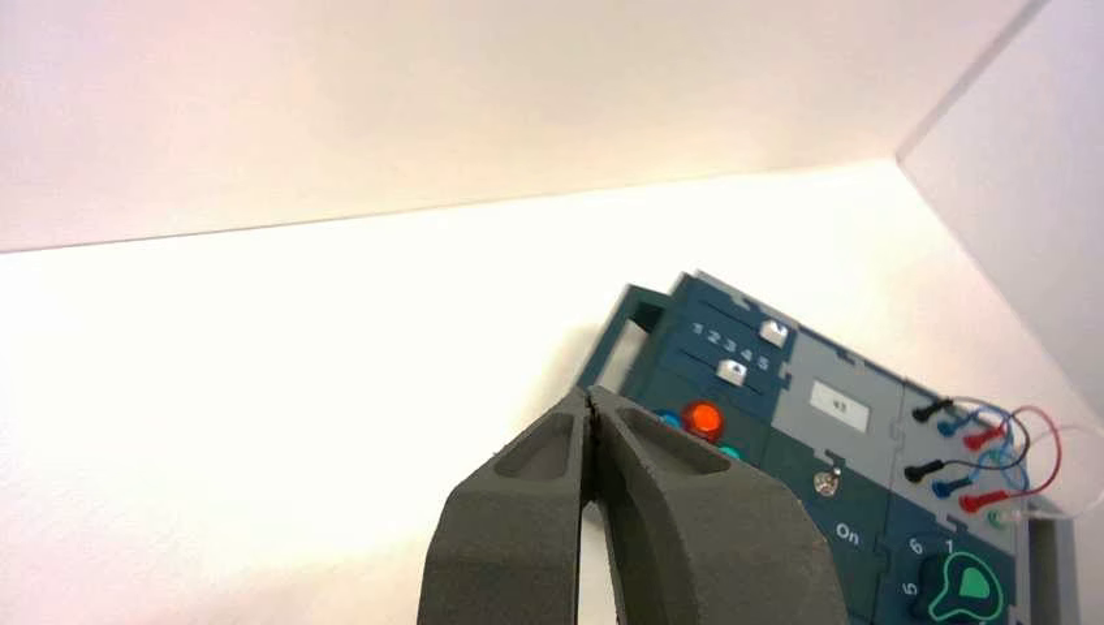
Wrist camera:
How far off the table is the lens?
45.7 centimetres.
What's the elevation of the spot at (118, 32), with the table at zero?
19.7 centimetres.
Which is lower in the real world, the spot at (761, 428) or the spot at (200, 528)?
The spot at (200, 528).
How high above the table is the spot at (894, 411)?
8.5 centimetres.
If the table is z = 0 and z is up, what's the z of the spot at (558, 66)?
16.3 centimetres.
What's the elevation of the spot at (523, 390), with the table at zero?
0.0 centimetres.
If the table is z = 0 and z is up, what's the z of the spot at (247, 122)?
12.2 centimetres.
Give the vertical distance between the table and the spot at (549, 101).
12.8 centimetres.
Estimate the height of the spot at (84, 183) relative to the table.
7.4 centimetres.
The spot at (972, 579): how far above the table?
10.9 centimetres.
